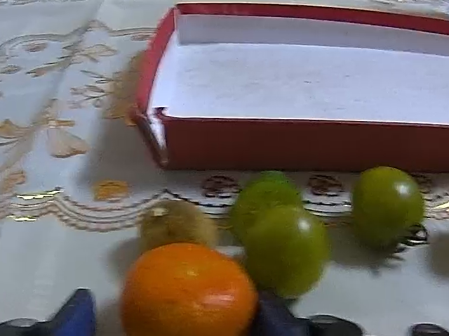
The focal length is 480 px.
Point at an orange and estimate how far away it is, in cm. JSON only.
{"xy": [189, 300], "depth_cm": 13.7}
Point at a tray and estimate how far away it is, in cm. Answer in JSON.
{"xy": [239, 85], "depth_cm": 31.8}
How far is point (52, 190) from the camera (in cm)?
22.9
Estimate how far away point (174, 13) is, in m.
0.36
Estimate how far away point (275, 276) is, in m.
0.16
